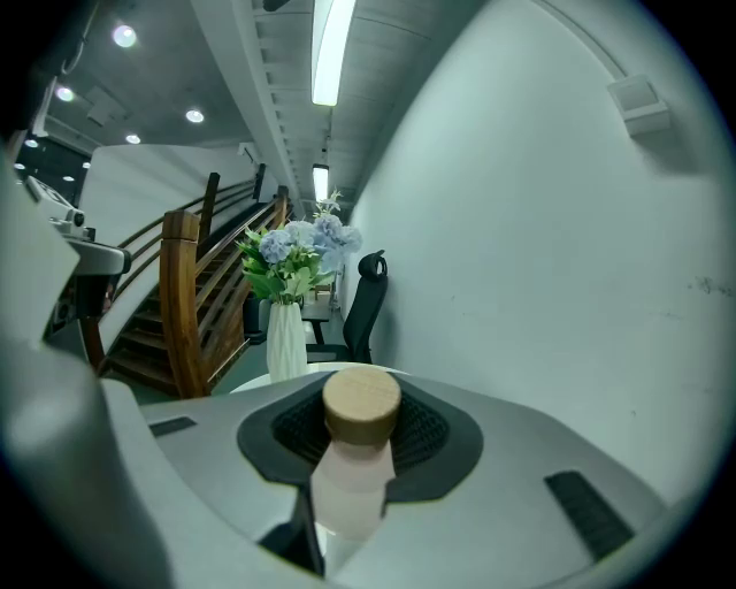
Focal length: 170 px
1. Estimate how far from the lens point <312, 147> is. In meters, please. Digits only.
1.810
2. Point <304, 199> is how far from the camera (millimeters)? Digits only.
3245
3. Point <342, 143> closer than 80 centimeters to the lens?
Nope.
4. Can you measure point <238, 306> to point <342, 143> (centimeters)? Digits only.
225.5
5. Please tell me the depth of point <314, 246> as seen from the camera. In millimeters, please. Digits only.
220
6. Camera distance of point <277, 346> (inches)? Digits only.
10.6
